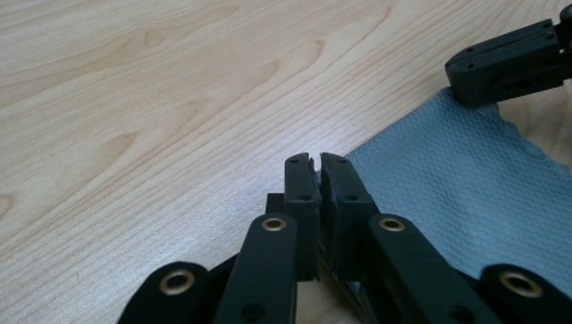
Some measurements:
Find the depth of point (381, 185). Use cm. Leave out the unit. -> 11.1
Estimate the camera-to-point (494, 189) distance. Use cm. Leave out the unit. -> 11.6
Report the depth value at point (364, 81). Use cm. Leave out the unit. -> 16.2
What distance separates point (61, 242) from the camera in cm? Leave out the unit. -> 10.9
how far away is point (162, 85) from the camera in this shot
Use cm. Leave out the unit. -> 15.2
